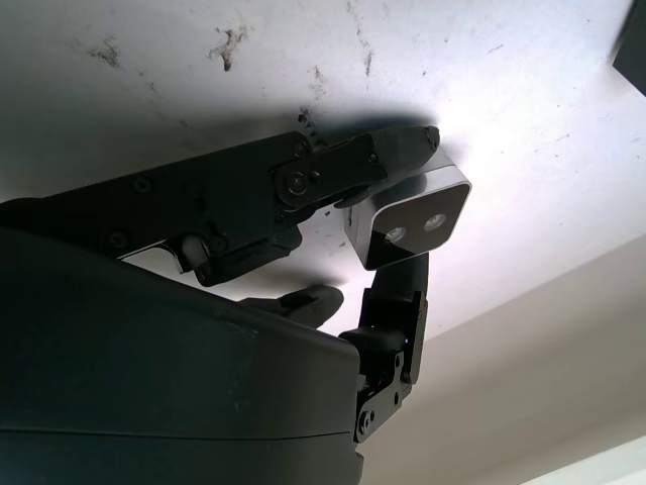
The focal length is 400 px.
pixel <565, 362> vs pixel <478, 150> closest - pixel <478, 150>
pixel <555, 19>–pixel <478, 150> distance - 59 mm
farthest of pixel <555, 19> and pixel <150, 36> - pixel <555, 19>
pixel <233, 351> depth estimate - 64 mm
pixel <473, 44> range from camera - 115 mm
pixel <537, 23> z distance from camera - 118 mm
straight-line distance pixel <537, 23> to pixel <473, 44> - 22 mm
